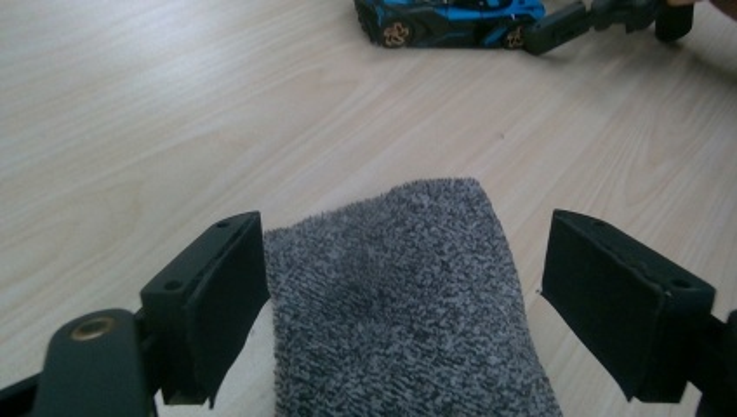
How far from the camera would you say the grey cloth seen at (409, 304) is? Give it in meters. Roughly is fine.
About 0.14 meters.
How far from the camera would you say the surface at (376, 252) is? Give it in meters. Roughly is fine.
About 0.15 meters.
How far from the camera would you say the surface at (680, 348) is? Give it in meters. Roughly is fine.
About 0.06 meters.
How far from the camera would you say the surface at (510, 327) is? Give it in meters. Roughly is fine.
About 0.13 meters.
How far from the camera would you say the surface at (454, 94) is? Give it in meters. Roughly is fine.
About 0.24 meters.
How far from the camera would you say the surface at (696, 207) is? Give it in meters. Roughly is fine.
About 0.22 meters.
Checking: how far is the surface at (2, 188) from my camera right now? Give it in meters. Roughly is fine.
About 0.17 meters.
